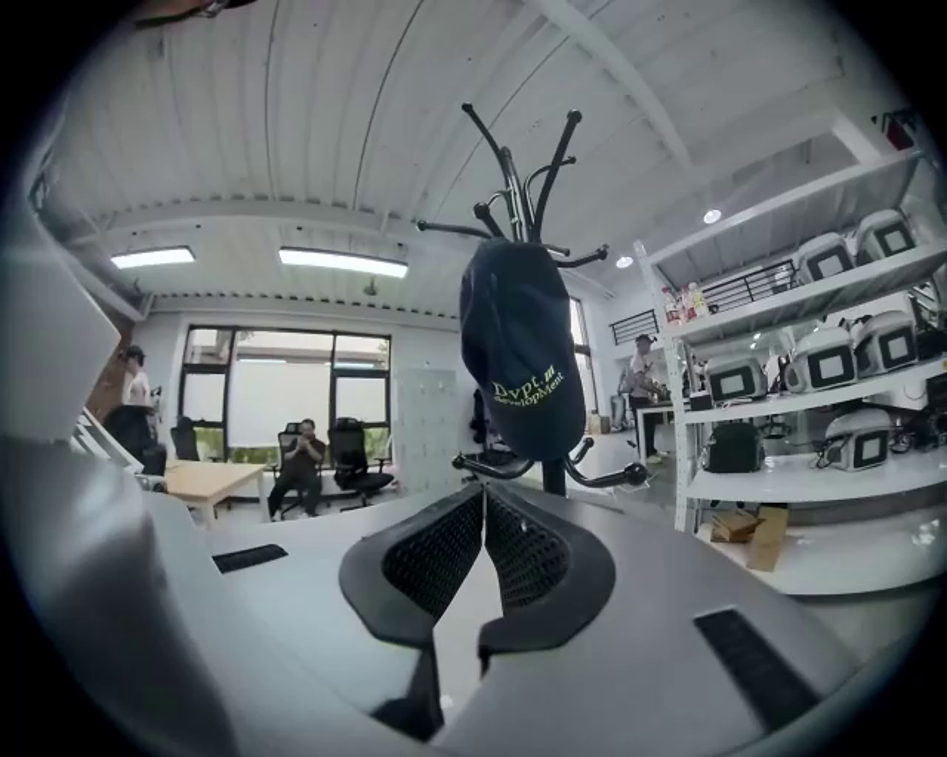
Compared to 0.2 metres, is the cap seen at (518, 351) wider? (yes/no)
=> No
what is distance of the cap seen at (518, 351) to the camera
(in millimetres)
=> 206
